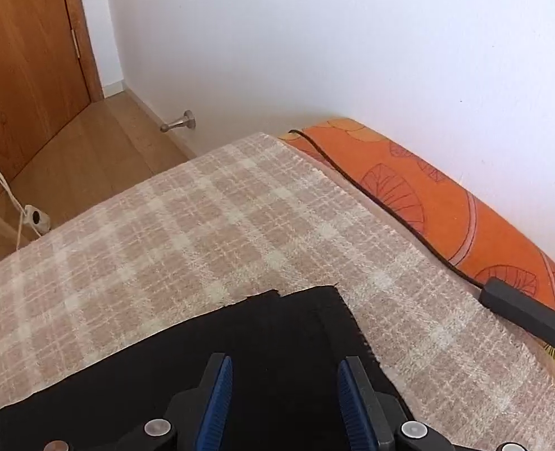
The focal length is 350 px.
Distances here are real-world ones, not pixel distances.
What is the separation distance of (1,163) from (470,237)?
1.250 m

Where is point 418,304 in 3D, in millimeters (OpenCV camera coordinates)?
(77, 42, 175)

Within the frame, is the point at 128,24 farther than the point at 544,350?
Yes

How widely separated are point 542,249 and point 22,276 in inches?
15.33

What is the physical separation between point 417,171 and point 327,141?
8.4cm

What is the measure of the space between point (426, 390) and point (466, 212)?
0.500 ft

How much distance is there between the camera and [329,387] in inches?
5.53

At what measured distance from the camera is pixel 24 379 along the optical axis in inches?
5.58

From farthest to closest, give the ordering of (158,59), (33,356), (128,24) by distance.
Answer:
1. (128,24)
2. (158,59)
3. (33,356)

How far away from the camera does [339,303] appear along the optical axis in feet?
0.571

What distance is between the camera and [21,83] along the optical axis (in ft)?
2.817

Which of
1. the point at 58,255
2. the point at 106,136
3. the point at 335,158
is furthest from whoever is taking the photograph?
the point at 106,136

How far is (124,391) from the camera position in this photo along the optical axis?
0.140 metres

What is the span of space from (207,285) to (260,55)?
0.359 metres

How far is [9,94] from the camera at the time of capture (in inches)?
32.40

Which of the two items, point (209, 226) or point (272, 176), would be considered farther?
point (272, 176)

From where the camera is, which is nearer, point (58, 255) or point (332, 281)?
point (332, 281)

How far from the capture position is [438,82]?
9.46 inches

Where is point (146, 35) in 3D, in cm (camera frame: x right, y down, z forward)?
(-35.1, -53.0, 79.2)

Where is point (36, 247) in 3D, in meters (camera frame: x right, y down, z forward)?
(-0.184, 0.011, 0.217)

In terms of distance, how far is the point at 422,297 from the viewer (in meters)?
0.178

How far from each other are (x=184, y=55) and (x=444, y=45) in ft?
1.890

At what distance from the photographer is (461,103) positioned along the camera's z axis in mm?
231
